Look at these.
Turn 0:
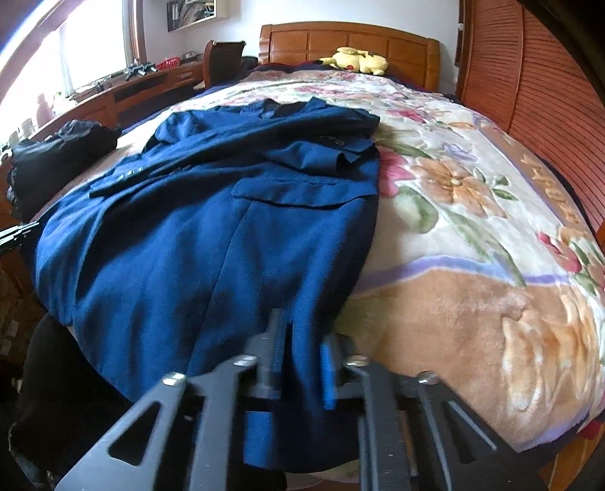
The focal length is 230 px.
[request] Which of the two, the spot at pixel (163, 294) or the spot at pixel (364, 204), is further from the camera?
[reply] It would be the spot at pixel (364, 204).
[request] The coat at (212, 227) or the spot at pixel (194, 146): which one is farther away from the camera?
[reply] The spot at pixel (194, 146) is the more distant one.
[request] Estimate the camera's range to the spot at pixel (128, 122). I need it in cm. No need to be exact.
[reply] Depth: 101 cm.
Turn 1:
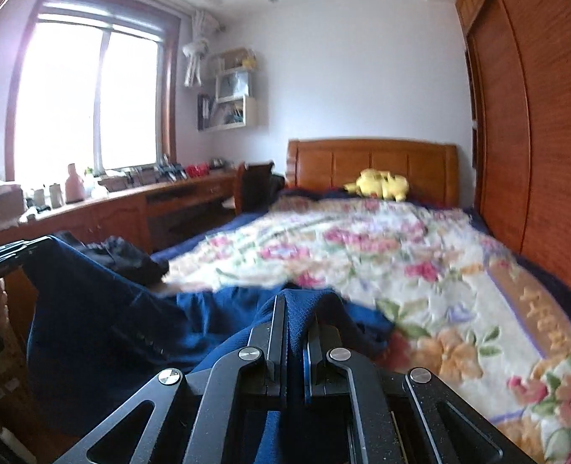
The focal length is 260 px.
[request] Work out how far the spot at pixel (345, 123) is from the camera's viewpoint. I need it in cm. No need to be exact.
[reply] 201 cm from the camera.
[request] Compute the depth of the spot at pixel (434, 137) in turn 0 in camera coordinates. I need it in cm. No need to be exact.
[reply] Maybe 39 cm.
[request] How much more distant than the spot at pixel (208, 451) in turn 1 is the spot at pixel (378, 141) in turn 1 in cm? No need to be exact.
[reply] Approximately 188 cm.
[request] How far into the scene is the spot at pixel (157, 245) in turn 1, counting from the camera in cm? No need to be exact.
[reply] Depth: 175 cm.
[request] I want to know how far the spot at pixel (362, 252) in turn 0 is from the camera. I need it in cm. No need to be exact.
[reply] I'd say 16 cm.
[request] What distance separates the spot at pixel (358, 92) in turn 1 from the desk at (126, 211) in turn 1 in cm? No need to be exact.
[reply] Straight line: 196 cm.
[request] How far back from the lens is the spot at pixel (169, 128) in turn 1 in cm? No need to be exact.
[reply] Looks like 207 cm.
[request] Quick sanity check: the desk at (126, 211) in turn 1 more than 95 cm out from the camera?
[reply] Yep
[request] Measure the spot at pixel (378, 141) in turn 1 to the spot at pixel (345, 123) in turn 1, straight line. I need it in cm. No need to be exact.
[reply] It comes to 31 cm.
